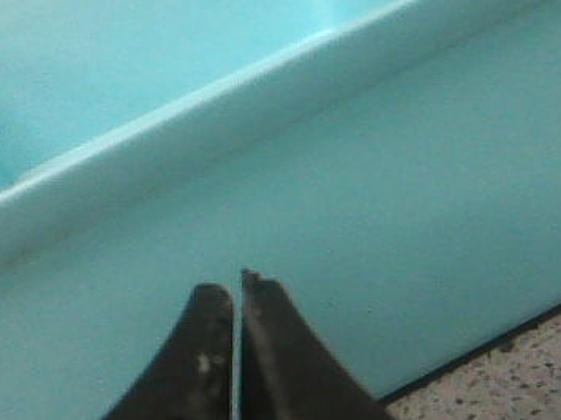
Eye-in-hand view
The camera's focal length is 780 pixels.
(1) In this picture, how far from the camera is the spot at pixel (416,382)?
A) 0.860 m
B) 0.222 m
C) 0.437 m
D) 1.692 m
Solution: B
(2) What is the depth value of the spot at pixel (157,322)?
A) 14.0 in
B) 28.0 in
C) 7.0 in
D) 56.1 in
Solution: C
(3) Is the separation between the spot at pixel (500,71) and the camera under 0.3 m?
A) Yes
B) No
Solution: A
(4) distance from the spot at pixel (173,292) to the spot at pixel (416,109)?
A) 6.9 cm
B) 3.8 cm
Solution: A
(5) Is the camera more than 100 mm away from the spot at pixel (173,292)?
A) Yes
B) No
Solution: A
